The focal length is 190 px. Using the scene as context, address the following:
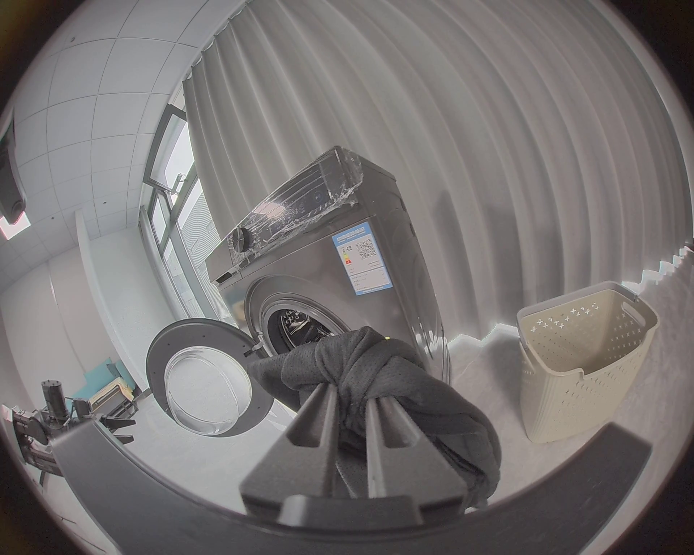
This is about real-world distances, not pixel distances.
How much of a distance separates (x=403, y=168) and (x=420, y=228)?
26.9 centimetres

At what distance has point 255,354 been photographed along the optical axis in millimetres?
535

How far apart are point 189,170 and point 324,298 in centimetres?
237.5

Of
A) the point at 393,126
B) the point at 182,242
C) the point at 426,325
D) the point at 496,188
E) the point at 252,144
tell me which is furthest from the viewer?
the point at 182,242

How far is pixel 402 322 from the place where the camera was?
1.012ft

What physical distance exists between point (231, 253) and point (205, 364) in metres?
0.34

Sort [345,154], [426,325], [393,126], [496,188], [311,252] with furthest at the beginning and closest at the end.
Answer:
[393,126] → [496,188] → [426,325] → [311,252] → [345,154]

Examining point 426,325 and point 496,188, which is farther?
point 496,188

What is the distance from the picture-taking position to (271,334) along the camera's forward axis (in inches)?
21.27

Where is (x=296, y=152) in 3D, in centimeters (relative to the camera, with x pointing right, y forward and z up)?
(-25.3, 81.1, 62.1)

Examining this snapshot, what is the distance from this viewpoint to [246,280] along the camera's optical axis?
1.499 ft

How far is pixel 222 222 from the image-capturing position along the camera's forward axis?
1.18 meters

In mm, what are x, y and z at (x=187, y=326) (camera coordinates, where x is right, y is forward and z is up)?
(-480, 449, -149)

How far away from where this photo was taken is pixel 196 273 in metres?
2.27

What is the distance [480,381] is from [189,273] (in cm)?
335.6

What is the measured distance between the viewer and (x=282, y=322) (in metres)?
0.59

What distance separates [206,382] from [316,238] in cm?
55.0

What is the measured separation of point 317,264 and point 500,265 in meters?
0.81

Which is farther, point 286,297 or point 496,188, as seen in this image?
point 496,188

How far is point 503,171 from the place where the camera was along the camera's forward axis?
0.50 meters

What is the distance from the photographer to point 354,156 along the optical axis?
0.873 feet

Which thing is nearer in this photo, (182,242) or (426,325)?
(426,325)

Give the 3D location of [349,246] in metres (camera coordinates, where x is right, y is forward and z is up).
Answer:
(0.004, 0.297, 0.049)
